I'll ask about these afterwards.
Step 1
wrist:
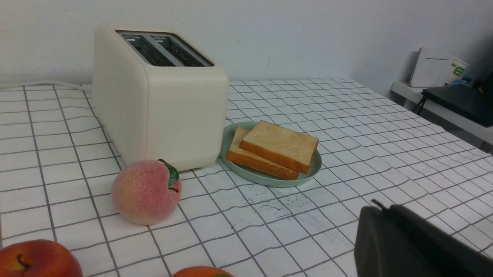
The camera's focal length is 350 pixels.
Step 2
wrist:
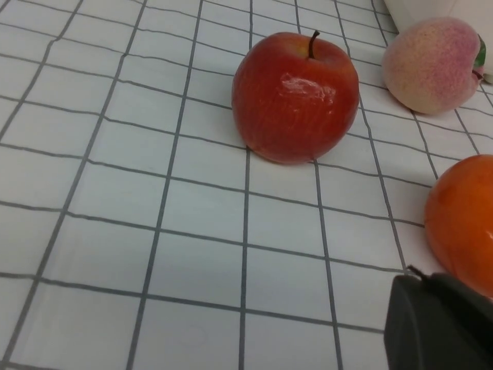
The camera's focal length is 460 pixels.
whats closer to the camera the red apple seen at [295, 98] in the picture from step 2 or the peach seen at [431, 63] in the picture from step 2 The red apple.
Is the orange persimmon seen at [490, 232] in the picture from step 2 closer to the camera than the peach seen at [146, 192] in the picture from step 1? Yes.
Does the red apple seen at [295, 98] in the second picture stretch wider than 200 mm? No.
